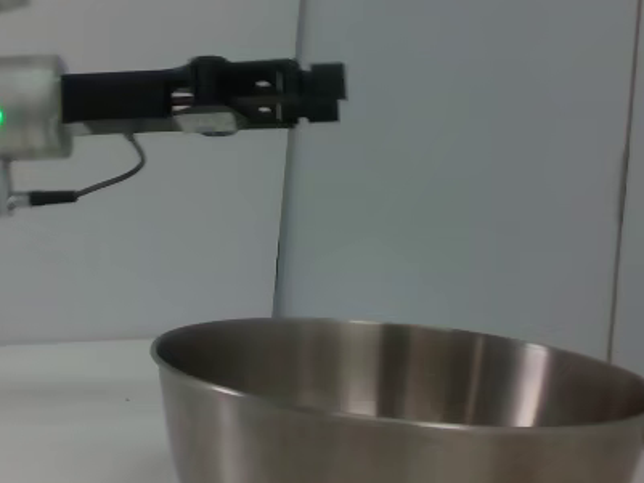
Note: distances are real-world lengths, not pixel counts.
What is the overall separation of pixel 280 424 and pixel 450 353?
0.669ft

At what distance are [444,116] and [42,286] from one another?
385mm

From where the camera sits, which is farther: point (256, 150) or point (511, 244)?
point (256, 150)

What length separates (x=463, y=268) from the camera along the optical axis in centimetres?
83.7

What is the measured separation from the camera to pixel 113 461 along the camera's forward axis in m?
0.567

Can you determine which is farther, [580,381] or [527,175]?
[527,175]

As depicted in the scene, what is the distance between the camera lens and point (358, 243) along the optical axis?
935 millimetres

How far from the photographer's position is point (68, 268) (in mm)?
870

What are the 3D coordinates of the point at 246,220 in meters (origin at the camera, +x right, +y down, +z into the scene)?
(-0.076, -0.021, 0.974)

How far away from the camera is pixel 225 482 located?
37.5 centimetres

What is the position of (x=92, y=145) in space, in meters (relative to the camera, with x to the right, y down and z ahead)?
(-0.208, -0.087, 0.868)

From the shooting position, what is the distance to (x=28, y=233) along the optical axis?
33.31 inches

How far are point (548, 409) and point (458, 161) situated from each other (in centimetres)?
37.8

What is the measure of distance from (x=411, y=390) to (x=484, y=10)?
15.68 inches

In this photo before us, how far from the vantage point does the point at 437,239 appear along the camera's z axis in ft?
2.813

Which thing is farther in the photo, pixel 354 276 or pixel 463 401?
pixel 354 276

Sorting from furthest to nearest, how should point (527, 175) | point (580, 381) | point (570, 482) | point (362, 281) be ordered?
point (362, 281)
point (527, 175)
point (580, 381)
point (570, 482)

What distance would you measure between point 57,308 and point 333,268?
0.269 m

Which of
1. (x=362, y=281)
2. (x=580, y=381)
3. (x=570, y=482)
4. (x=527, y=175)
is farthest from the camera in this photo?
(x=362, y=281)

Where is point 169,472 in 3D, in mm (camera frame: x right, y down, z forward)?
(-87, 131, 556)

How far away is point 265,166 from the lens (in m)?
0.980

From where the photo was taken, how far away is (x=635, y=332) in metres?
0.715

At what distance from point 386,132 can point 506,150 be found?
141mm
